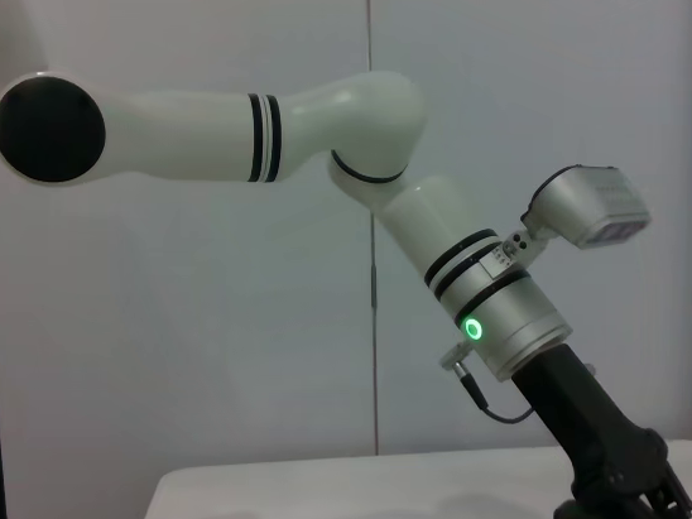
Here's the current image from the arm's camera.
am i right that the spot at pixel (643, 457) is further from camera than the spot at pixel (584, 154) No
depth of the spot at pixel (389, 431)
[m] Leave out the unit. 0.808
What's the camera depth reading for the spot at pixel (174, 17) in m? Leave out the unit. 0.733
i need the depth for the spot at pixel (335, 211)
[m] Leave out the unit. 0.775
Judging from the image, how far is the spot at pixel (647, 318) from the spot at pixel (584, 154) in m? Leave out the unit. 0.188
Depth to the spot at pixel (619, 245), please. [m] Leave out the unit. 0.798
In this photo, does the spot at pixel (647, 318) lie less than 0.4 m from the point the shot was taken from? No
